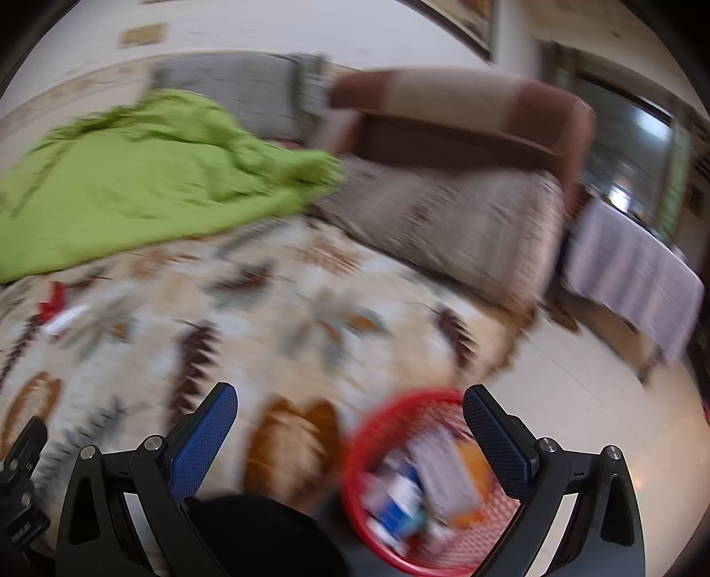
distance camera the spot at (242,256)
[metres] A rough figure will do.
0.49 metres.
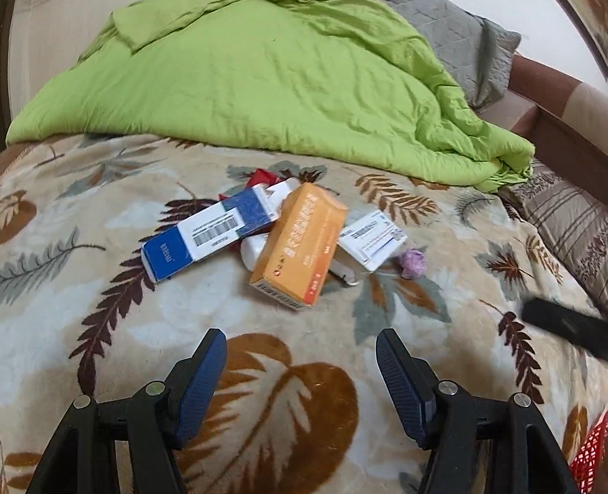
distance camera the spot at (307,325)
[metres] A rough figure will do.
0.20 metres.
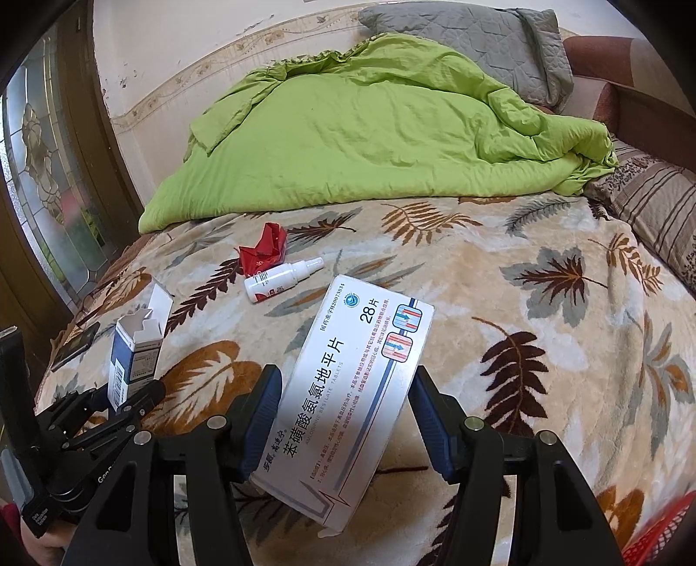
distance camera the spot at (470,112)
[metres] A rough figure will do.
0.44 metres.
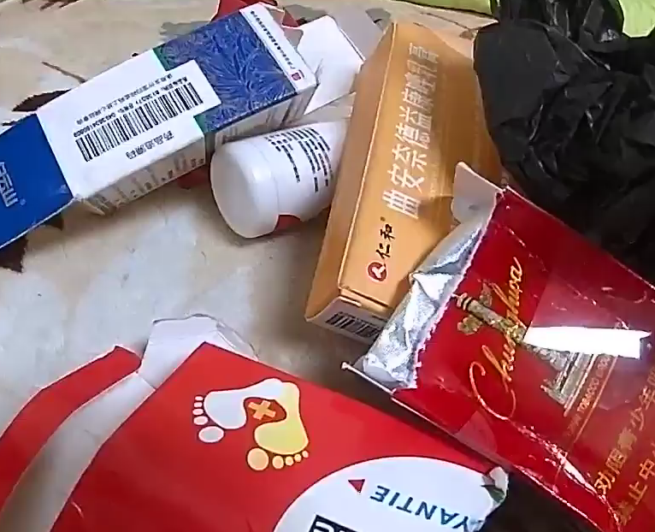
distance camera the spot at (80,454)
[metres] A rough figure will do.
0.08 metres.
